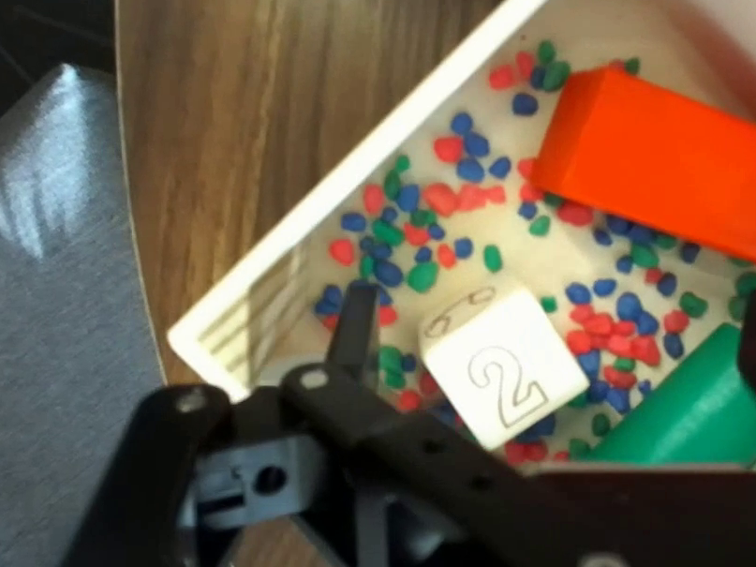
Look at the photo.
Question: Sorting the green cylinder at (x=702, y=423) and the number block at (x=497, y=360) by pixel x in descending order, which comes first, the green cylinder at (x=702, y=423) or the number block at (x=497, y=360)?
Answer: The green cylinder.

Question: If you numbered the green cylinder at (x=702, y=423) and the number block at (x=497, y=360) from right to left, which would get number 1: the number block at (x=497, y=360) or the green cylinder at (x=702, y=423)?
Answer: The green cylinder.

